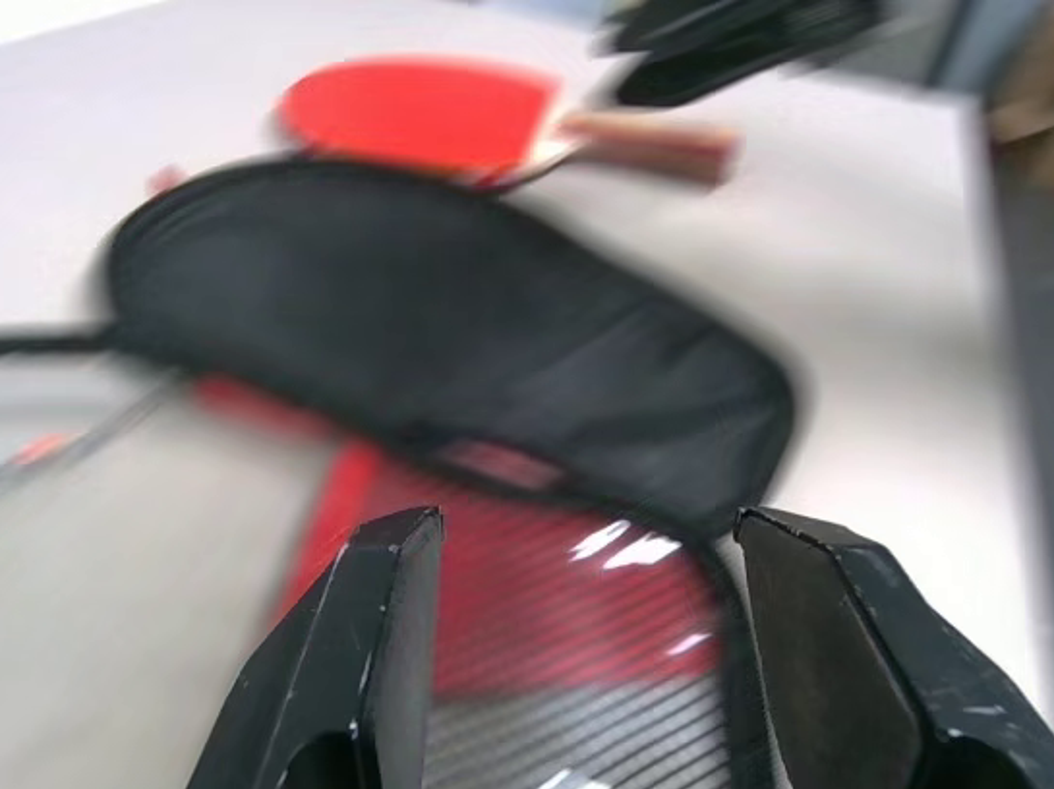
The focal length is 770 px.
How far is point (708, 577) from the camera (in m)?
0.208
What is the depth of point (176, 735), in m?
0.167
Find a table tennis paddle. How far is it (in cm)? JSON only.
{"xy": [501, 126], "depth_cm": 42.7}
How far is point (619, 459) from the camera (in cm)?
23.4
